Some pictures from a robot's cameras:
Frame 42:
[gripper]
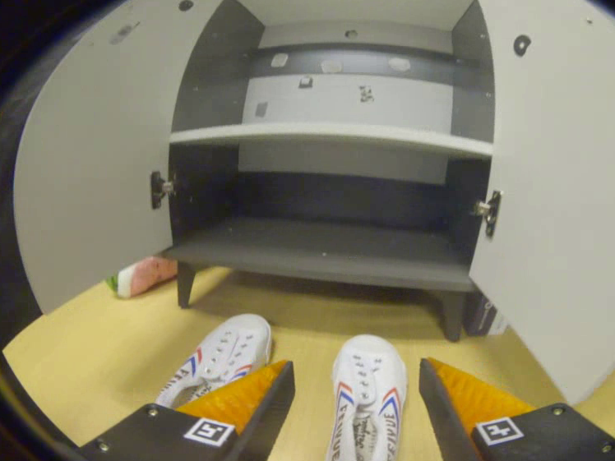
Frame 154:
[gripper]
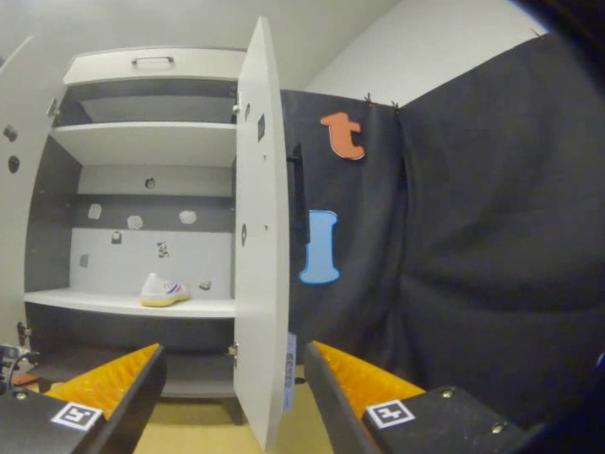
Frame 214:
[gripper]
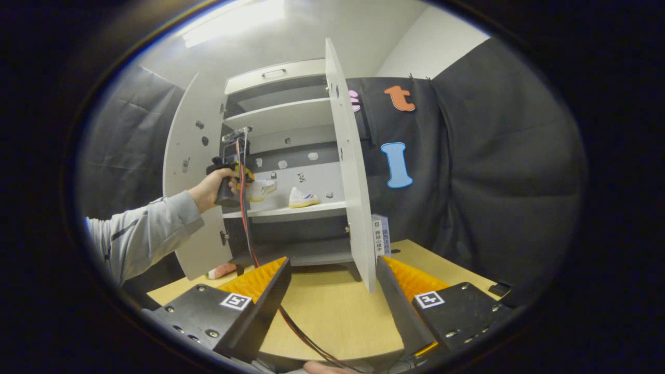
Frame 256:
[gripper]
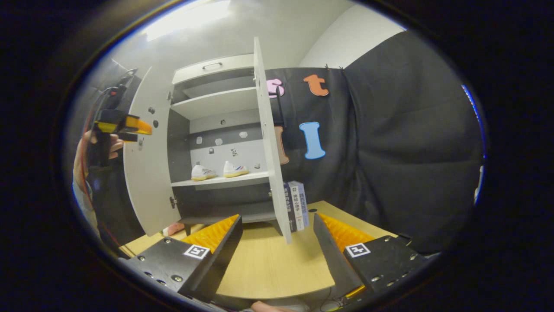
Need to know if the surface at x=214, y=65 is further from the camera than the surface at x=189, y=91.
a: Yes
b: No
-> b
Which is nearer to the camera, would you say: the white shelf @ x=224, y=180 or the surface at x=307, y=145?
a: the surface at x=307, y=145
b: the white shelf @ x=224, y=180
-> b
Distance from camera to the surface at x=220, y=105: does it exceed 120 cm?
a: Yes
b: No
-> b
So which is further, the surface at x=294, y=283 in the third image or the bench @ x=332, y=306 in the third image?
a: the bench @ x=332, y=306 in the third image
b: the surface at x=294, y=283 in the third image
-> b
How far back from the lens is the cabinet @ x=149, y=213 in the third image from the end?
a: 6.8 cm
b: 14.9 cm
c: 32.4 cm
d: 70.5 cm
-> d
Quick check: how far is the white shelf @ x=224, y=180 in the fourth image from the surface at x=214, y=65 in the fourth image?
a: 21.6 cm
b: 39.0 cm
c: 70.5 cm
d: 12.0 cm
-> c
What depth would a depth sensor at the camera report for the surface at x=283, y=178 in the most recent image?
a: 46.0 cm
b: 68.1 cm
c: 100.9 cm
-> c
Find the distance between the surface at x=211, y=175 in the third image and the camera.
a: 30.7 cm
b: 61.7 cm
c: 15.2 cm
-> a
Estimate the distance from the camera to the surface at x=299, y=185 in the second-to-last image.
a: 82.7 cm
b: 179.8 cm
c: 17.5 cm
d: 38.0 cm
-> a
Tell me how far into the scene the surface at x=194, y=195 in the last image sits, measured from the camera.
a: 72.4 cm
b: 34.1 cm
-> a
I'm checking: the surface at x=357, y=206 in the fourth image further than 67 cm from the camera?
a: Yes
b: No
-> a
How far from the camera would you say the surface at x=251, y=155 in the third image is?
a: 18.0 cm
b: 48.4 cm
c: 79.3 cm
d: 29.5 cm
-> c
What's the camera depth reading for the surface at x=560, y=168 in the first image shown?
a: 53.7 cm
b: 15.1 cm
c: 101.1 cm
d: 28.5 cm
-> b
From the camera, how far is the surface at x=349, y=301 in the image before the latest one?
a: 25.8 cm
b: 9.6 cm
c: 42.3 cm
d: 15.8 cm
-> c
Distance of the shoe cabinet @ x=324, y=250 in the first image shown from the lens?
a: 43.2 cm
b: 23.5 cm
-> a
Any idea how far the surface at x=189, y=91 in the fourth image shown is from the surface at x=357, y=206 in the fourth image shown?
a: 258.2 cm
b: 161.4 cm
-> b
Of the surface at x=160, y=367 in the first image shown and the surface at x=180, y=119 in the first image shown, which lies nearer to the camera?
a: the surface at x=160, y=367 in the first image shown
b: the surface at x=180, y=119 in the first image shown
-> a
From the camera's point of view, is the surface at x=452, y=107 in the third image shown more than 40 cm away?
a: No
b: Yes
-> b
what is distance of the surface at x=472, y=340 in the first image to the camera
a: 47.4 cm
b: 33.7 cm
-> b
